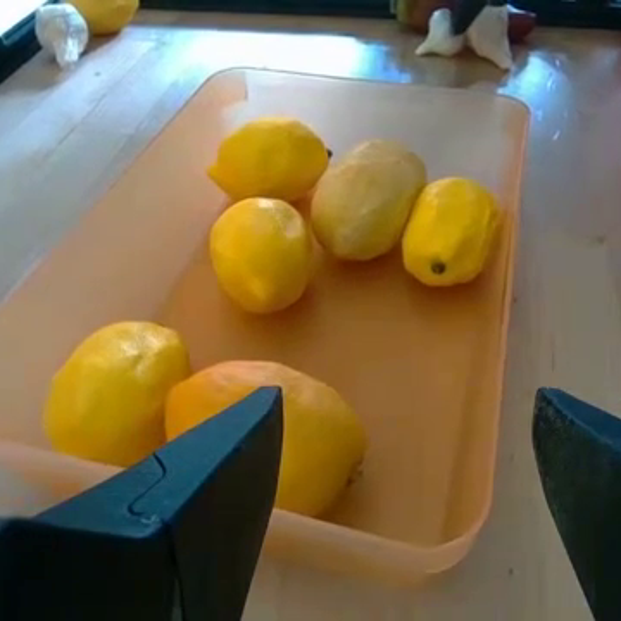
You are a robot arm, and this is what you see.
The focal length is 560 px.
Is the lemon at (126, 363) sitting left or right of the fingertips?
left
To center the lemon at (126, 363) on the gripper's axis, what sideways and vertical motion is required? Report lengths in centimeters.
left 9.7; down 3.2
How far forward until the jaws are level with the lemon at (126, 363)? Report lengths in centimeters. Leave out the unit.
9.1
